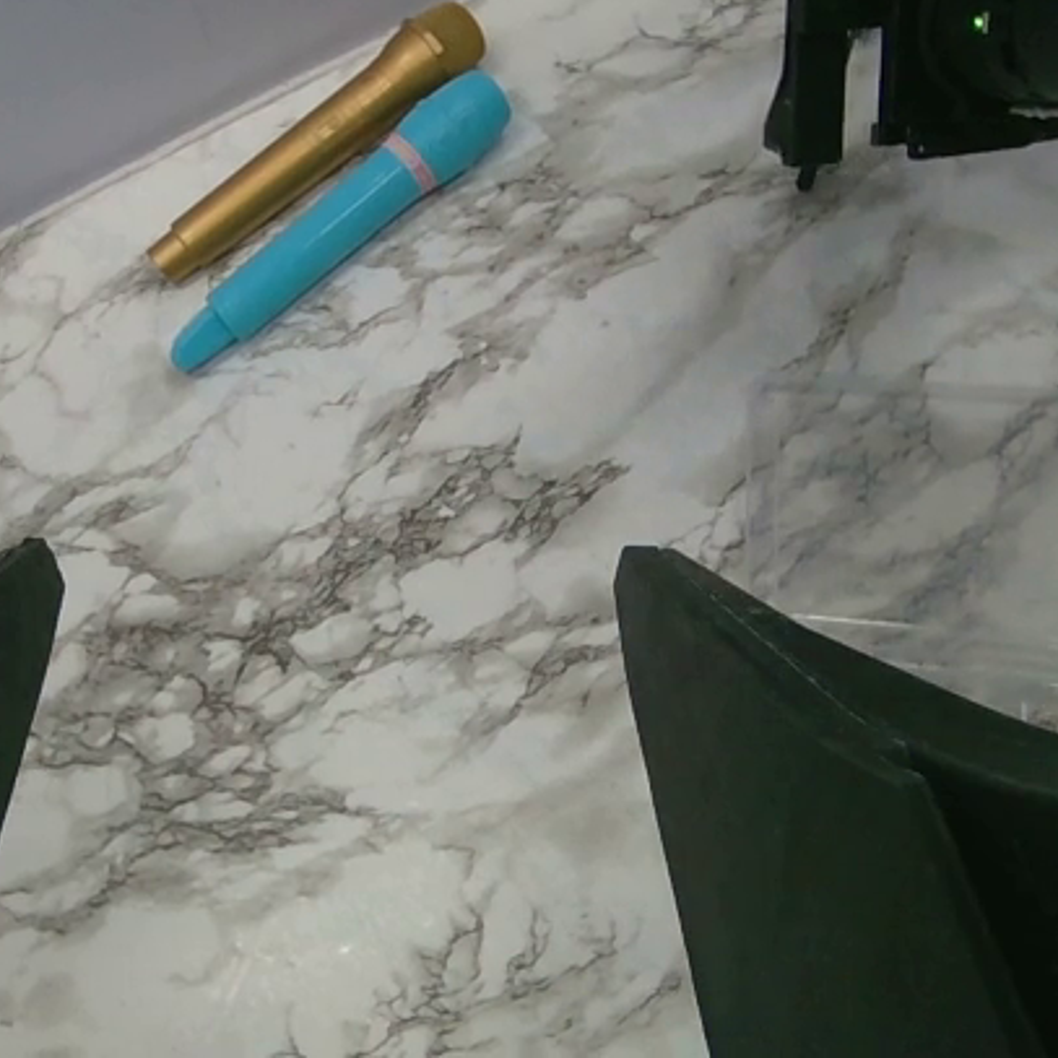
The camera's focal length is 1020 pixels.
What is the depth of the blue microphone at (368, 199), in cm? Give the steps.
Physical size ≈ 23.6 cm
Edge pixels: (175, 366), (499, 88)
Size in pixels = √((499 − 175)² + (366 − 88)²) = 427 px
Distance = focal length × physical size ÷ size in pixels = 1020 × 23.6 ÷ 427 = 56.4 cm
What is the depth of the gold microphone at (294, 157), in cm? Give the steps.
Physical size ≈ 23.0 cm
Edge pixels: (156, 266), (471, 19)
Size in pixels = √((471 − 156)² + (266 − 19)²) = 400 px
Distance = focal length × physical size ÷ size in pixels = 1020 × 23.0 ÷ 400 = 58.6 cm
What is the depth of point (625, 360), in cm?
52.2
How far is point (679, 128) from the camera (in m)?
0.571
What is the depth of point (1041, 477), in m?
0.454
